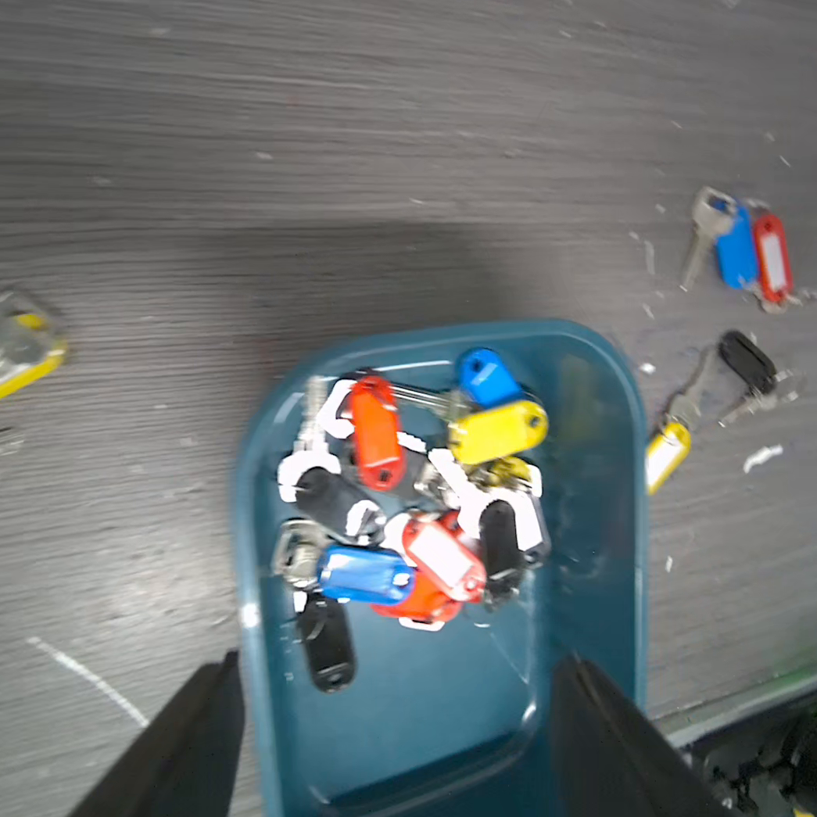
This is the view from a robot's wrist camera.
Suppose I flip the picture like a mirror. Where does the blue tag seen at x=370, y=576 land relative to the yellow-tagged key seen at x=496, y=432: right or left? Right
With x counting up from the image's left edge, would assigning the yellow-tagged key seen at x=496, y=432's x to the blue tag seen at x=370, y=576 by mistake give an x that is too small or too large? Too large
